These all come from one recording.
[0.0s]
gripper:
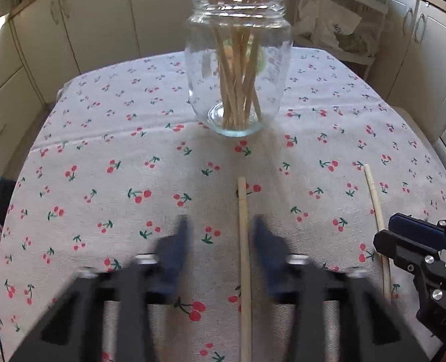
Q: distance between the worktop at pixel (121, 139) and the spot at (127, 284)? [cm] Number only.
15.3
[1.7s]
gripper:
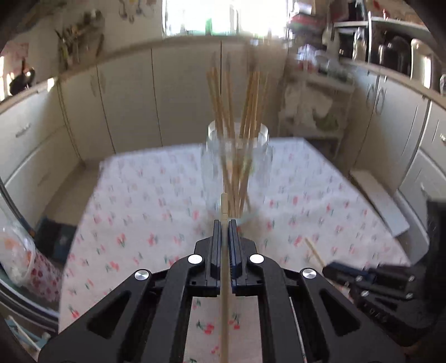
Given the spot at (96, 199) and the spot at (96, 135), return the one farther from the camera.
spot at (96, 135)
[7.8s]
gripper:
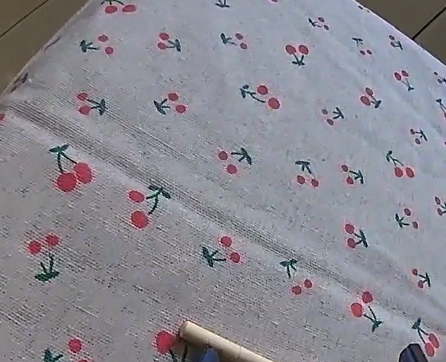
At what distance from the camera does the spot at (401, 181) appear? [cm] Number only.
19.4
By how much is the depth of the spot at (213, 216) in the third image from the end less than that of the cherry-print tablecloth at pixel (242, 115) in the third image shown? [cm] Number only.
3.7
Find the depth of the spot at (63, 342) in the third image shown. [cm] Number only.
11.1
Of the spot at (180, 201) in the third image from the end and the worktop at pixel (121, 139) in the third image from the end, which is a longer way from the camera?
worktop at pixel (121, 139) in the third image from the end
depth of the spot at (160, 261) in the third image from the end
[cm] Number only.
7.9
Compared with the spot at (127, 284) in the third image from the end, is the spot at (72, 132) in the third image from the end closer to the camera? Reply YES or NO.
NO.
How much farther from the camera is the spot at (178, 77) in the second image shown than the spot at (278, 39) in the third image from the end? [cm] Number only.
67.8
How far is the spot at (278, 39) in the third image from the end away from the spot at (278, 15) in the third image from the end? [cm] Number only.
1.9
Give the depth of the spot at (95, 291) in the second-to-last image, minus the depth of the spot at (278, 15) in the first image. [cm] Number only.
3.0
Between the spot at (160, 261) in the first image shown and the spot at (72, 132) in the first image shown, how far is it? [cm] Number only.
20.1
